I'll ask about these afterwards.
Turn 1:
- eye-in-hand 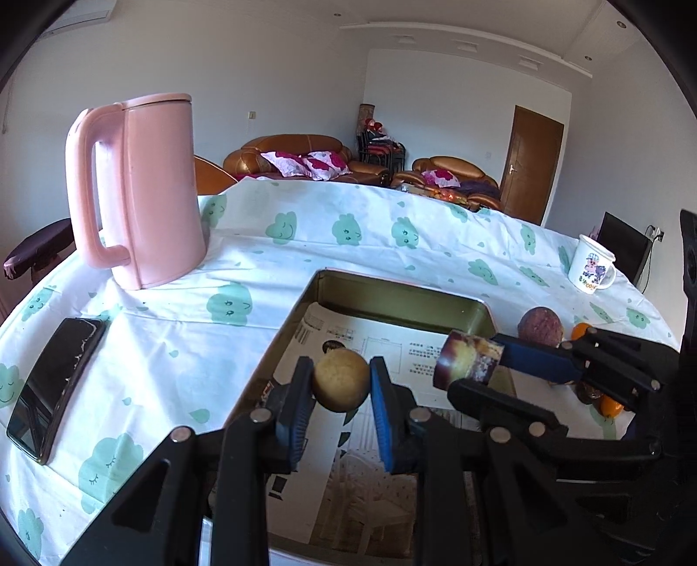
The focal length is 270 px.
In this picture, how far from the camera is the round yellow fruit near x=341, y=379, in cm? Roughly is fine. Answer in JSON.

{"result_cm": 10}

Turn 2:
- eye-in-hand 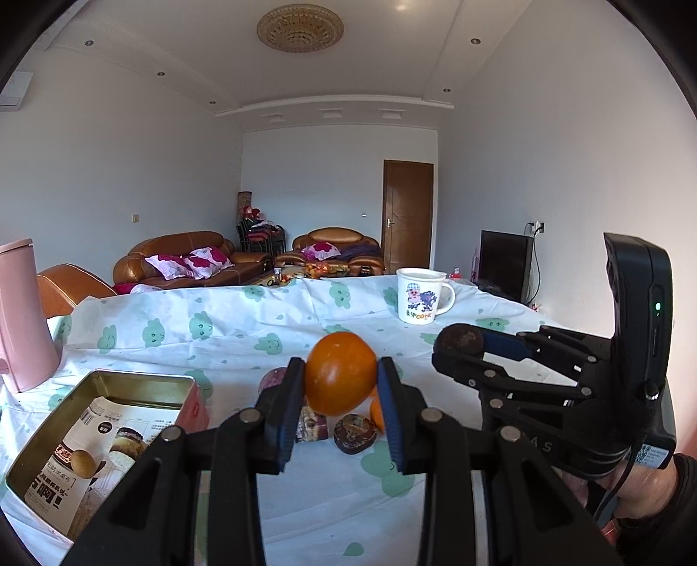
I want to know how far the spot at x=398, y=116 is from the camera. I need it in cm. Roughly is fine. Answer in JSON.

{"result_cm": 346}

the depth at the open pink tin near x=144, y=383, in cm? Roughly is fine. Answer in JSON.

{"result_cm": 21}

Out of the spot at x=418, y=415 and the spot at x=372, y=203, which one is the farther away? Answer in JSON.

{"result": "spot at x=372, y=203"}

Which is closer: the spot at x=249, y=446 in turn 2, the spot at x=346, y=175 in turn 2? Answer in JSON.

{"result": "spot at x=249, y=446 in turn 2"}

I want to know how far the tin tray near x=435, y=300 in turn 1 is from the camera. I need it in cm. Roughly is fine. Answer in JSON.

{"result_cm": 21}

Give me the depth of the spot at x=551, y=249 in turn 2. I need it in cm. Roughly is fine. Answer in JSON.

{"result_cm": 127}

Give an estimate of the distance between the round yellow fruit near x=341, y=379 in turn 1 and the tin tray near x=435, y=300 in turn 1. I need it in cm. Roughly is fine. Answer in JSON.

{"result_cm": 14}

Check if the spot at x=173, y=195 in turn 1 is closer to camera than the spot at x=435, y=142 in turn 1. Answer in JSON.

{"result": true}

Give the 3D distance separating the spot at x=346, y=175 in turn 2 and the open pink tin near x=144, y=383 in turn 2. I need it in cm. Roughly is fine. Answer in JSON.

{"result_cm": 453}

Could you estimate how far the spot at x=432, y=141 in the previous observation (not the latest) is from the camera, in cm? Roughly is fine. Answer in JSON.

{"result_cm": 359}

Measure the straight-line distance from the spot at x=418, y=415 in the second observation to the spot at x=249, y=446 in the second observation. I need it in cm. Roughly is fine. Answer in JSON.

{"result_cm": 5}

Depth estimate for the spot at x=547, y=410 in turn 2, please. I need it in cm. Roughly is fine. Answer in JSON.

{"result_cm": 9}

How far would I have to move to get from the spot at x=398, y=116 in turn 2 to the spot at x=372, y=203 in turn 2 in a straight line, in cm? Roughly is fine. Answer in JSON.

{"result_cm": 158}

